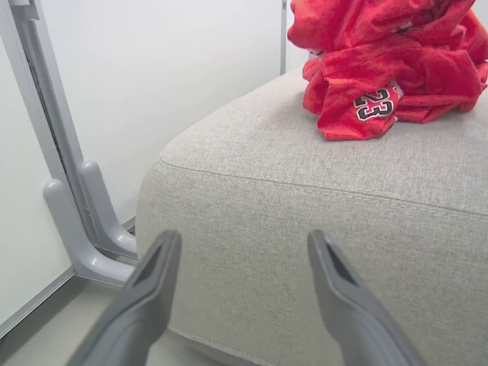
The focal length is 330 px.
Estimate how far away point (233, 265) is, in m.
0.322
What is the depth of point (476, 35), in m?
0.298
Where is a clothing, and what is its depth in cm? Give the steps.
Location: (390, 57)
Edges: (302, 70), (484, 29)
Size in the image = sqrt((484 - 302)^2 + (70 - 29)^2) = 187 px
Physical size: about 17.1 cm
Distance from the camera = focal length * physical size / size in the image = 330 * 17.1 / 187 = 30.2 cm
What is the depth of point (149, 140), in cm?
74.6
